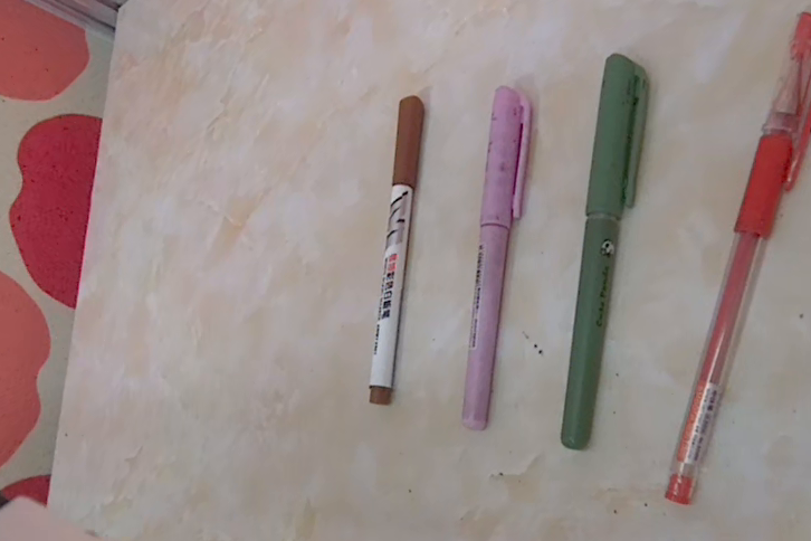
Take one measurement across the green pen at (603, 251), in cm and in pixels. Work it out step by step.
Actual size ≈ 13.6 cm
Edge pixels: (577, 449), (629, 60)
Size in the image = √((629 − 577)² + (449 − 60)²) = 392 px
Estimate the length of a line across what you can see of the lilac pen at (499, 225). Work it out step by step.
Actual size ≈ 13.5 cm
Edge pixels: (478, 428), (514, 90)
Size in the image = √((514 − 478)² + (428 − 90)²) = 340 px
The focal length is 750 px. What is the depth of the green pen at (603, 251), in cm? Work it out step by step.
Depth = focal length × actual size ÷ size in the image = 750 × 13.6 ÷ 392 = 26.0 cm
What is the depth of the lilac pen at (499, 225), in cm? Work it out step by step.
Depth = focal length × actual size ÷ size in the image = 750 × 13.5 ÷ 340 = 29.8 cm
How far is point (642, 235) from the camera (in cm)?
27.6
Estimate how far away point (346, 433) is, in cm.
37.8
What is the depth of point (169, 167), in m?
0.581
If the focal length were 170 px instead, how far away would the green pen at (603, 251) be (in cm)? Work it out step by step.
Depth = focal length × actual size ÷ size in the image = 170 × 13.6 ÷ 392 = 5.9 cm
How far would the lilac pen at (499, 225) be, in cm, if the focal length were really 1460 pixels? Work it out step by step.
Depth = focal length × actual size ÷ size in the image = 1460 × 13.5 ÷ 340 = 58.0 cm
